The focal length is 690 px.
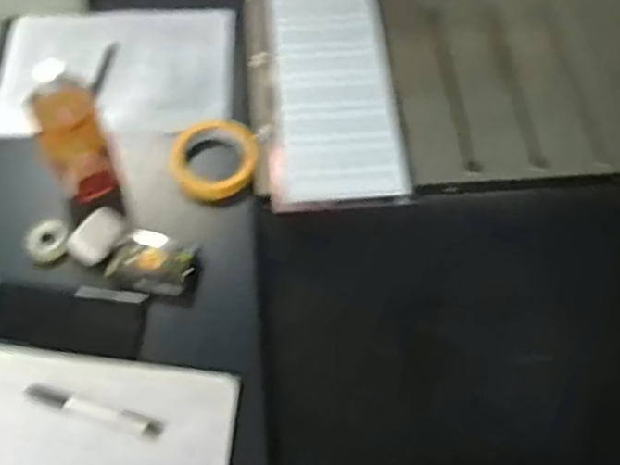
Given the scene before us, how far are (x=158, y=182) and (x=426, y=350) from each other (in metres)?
0.365

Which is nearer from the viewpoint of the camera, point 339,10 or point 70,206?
point 70,206

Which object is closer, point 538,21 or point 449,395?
point 449,395

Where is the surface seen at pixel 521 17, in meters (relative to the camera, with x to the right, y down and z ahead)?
(0.288, -0.295, 0.944)

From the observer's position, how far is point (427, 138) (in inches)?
32.94

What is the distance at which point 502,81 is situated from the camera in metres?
0.885

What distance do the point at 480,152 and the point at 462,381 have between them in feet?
0.923

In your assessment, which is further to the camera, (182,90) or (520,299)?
(182,90)

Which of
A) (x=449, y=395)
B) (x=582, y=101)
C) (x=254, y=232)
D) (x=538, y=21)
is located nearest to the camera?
(x=449, y=395)

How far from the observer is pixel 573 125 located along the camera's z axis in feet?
2.748

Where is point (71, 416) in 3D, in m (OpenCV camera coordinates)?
(-0.231, 0.178, 0.661)

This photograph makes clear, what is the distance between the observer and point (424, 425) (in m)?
0.697

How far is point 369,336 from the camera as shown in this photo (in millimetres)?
723

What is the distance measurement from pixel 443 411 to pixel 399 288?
0.426 ft

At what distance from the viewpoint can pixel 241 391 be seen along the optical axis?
679 mm

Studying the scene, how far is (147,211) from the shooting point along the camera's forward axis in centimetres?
79.8

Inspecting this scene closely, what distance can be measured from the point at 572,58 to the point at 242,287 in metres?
0.524

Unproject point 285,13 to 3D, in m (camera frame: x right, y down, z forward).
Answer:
(-0.033, -0.298, 0.925)

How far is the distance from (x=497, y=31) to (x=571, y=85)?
13.3 cm

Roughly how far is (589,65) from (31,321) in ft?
2.405

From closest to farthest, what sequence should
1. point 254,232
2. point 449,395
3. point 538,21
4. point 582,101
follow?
point 449,395 < point 254,232 < point 582,101 < point 538,21

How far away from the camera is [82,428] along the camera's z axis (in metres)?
0.657

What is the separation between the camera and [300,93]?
86.2 cm
